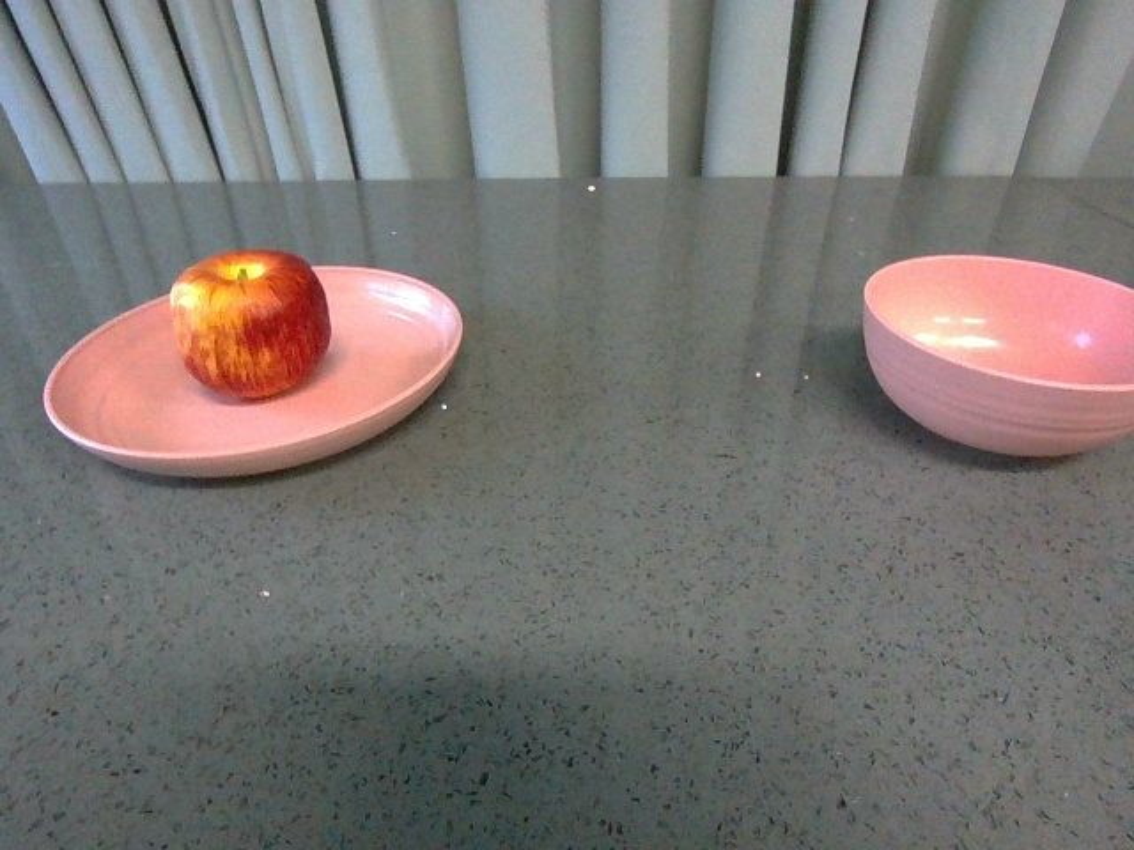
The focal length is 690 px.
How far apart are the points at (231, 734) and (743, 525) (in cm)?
19.3
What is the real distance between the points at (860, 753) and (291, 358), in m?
0.279
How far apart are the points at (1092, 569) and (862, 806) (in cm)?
14.5
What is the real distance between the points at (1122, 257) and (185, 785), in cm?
65.4
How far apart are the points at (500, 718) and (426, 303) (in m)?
0.260
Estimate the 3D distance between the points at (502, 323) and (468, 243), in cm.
15.4
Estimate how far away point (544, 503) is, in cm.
29.1
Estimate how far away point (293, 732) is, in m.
0.207
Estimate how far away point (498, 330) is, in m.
0.427
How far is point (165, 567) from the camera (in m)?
0.261
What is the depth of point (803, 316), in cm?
44.3
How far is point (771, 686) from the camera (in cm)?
21.8
